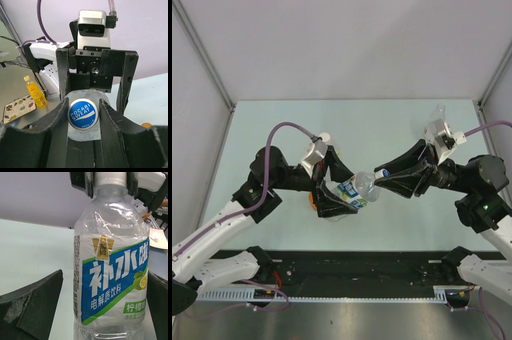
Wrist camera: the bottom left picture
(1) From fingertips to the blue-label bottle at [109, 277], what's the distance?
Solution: 4.5 cm
